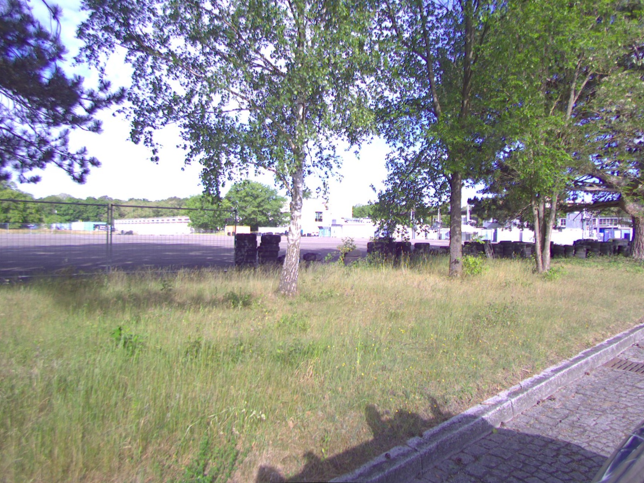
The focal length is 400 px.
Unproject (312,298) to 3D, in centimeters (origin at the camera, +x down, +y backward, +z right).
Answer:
(96, -707, -15)

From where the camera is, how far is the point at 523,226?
18078 mm

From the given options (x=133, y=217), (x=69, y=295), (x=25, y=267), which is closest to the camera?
(x=69, y=295)

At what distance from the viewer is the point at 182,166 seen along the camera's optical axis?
8.28 meters

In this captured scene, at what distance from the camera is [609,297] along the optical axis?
817 centimetres

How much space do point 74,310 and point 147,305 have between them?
1.11 meters

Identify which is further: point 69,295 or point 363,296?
point 363,296

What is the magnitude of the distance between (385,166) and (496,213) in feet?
20.7

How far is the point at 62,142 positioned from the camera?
778 cm

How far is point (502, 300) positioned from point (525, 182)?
6.28 metres

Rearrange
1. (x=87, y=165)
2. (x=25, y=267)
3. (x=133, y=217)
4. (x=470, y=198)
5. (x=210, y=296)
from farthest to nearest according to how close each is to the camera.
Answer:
(x=470, y=198), (x=25, y=267), (x=133, y=217), (x=87, y=165), (x=210, y=296)

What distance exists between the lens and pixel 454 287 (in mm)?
8212

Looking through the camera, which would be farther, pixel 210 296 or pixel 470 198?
pixel 470 198

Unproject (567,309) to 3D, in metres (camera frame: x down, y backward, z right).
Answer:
(1.10, -6.78, 4.16)

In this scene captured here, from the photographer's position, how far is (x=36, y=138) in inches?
285

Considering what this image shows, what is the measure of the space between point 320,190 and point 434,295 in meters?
4.07

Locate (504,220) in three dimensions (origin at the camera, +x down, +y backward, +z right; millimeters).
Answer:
(-878, -17512, 8024)

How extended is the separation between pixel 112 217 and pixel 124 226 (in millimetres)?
409

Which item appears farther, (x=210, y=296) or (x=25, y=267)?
(x=25, y=267)

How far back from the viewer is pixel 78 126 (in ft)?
22.5

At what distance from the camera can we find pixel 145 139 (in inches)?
315

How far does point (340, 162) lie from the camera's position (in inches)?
388

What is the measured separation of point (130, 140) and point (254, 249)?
196 inches
